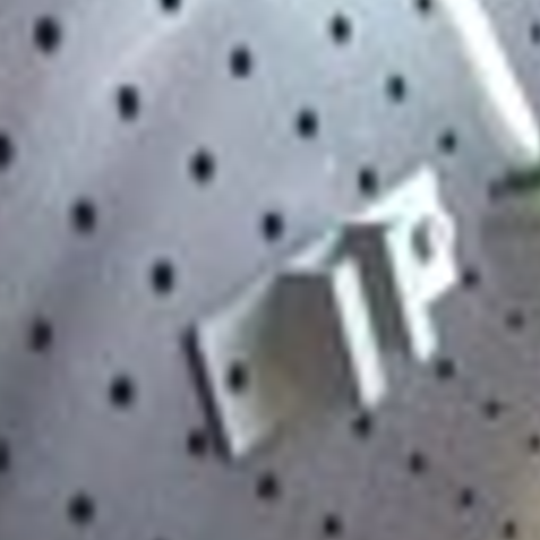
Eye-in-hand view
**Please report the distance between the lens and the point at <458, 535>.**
Around 29.2 centimeters.

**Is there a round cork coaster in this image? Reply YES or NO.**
NO.

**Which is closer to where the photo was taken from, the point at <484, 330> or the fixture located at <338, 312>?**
The fixture located at <338, 312> sits closer.

